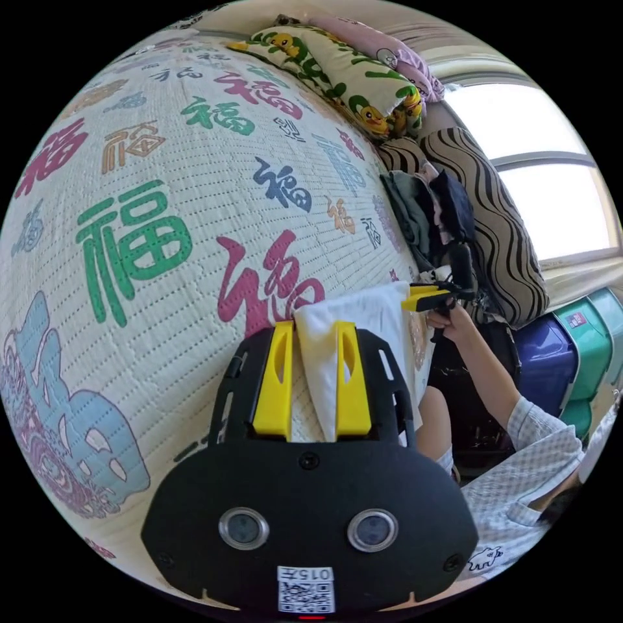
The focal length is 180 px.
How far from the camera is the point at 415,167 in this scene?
20.39 inches

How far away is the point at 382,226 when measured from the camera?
1.153 feet

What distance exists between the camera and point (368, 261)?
0.27 m

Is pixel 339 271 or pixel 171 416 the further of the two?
pixel 339 271

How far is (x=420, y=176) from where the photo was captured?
1.367ft

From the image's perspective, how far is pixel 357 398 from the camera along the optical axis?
7.1 centimetres

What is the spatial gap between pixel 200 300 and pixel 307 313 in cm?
8.6

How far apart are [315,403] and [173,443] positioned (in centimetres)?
12.2

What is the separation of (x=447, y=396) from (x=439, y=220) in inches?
24.31

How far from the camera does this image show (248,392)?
0.241ft

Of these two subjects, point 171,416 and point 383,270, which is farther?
point 383,270

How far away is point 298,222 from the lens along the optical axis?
18.1 cm

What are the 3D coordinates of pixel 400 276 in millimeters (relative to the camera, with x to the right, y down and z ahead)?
(195, -91, 371)

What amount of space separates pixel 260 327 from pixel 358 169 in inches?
17.34

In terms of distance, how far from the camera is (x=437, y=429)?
36.7 cm

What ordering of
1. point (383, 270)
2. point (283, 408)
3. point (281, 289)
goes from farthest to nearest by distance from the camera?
1. point (383, 270)
2. point (281, 289)
3. point (283, 408)

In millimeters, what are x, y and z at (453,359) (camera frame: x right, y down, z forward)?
(578, 172, 609)

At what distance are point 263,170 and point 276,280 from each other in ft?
0.42

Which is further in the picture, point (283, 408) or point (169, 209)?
point (169, 209)

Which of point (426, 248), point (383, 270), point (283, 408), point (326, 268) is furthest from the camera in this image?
point (426, 248)

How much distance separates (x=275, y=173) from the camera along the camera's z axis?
0.17 meters

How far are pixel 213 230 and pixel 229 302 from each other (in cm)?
6.0

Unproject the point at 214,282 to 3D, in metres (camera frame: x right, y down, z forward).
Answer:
(-0.072, -0.026, 0.120)
